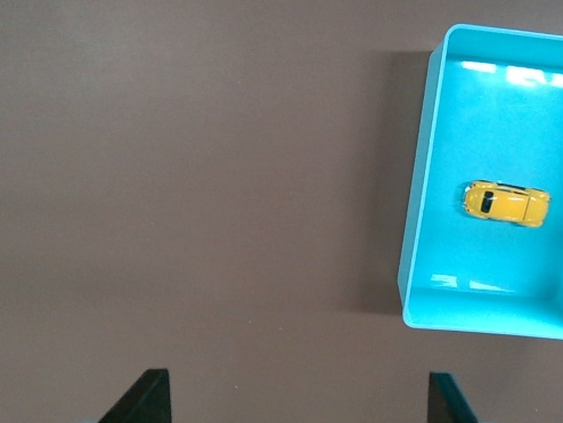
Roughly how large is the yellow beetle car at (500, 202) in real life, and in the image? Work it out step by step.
Actual size ≈ 10.0 cm
Edge pixels: (464, 196), (547, 210)
Size in the image = sqrt((547 - 464)^2 + (210 - 196)^2) = 84 px
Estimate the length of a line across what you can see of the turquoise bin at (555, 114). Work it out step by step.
Actual size ≈ 32.0 cm
Edge pixels: (515, 334), (559, 35)
Size in the image = sqrt((559 - 515)^2 + (334 - 35)^2) = 302 px
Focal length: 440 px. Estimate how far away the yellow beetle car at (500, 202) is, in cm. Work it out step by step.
Depth = focal length * actual size / size in the image = 440 * 10.0 / 84 = 52.4 cm
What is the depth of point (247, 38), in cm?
51.7
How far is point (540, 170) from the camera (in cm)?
55.9
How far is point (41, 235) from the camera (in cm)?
56.8
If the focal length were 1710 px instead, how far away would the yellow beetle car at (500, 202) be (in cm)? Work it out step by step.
Depth = focal length * actual size / size in the image = 1710 * 10.0 / 84 = 203.6 cm
